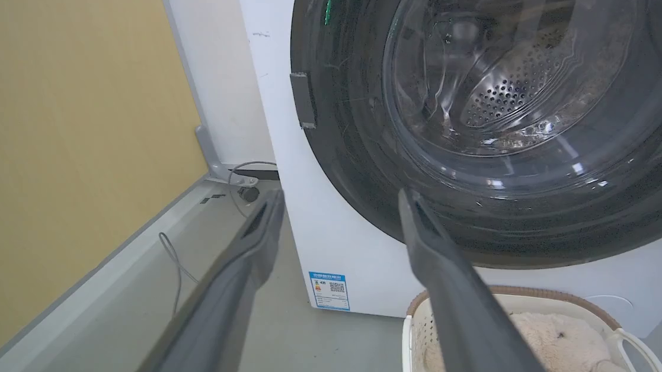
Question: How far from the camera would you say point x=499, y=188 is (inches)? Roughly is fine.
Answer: In this image, the depth of point x=499, y=188 is roughly 15 inches.

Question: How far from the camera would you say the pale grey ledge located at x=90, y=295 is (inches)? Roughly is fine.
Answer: In this image, the depth of the pale grey ledge located at x=90, y=295 is roughly 29 inches.

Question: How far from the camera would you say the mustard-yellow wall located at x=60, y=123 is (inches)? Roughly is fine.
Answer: In this image, the depth of the mustard-yellow wall located at x=60, y=123 is roughly 25 inches.

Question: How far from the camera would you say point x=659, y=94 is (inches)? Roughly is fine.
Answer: In this image, the depth of point x=659, y=94 is roughly 10 inches.

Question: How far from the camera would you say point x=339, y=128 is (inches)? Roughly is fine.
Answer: In this image, the depth of point x=339, y=128 is roughly 13 inches.

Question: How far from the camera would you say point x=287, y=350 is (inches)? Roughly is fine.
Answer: In this image, the depth of point x=287, y=350 is roughly 23 inches.

